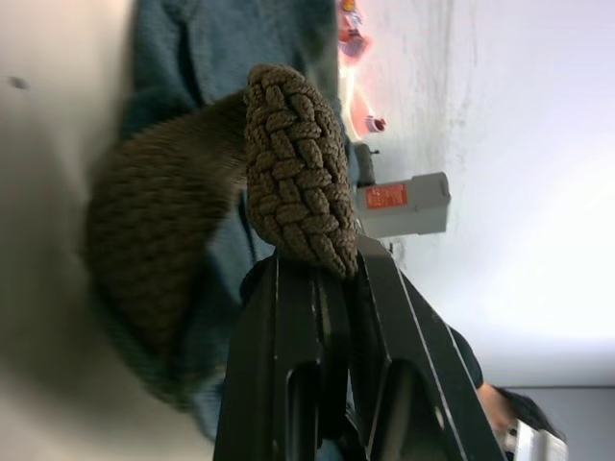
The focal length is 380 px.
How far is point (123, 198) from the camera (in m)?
0.09
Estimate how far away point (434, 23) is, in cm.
61.1
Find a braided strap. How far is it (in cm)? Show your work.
Pixel: (300, 197)
Edge pixels: (247, 173), (347, 169)
Apparent size = sqrt((347 - 247)^2 + (173 - 169)^2) = 100 px
Real size: about 2.0 cm
Distance = focal length * real size / apparent size = 380 * 2.0 / 100 = 7.6 cm
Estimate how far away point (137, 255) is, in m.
0.09
